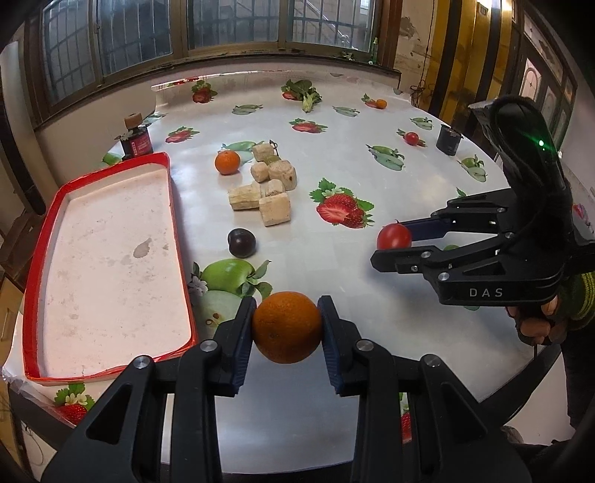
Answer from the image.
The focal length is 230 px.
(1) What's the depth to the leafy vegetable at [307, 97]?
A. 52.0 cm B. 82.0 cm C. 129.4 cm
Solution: A. 52.0 cm
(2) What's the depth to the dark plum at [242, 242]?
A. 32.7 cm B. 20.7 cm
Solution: B. 20.7 cm
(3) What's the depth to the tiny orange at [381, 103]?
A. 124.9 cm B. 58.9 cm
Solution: B. 58.9 cm
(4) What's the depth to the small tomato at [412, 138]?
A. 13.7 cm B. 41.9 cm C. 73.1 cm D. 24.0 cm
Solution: B. 41.9 cm
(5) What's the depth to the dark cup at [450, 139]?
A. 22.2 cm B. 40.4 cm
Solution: B. 40.4 cm
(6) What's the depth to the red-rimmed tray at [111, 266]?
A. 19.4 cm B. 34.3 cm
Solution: A. 19.4 cm
